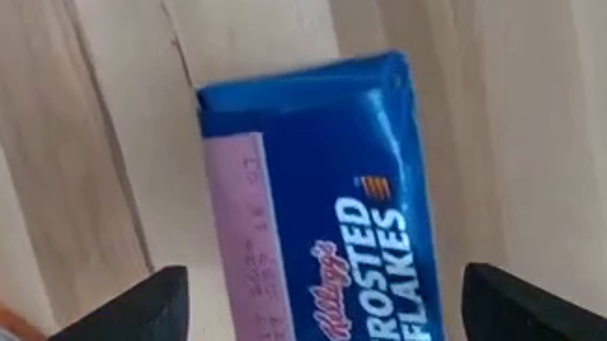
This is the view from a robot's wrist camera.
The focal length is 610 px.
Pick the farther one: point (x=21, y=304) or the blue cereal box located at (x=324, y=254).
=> Point (x=21, y=304)
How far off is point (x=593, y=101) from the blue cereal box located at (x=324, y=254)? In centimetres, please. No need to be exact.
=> 17 centimetres
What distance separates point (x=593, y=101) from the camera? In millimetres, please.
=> 237 millimetres
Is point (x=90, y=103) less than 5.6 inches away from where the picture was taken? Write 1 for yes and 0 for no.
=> 0
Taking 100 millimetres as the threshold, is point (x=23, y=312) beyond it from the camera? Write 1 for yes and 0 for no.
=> 1
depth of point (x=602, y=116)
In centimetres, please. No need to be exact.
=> 24 centimetres
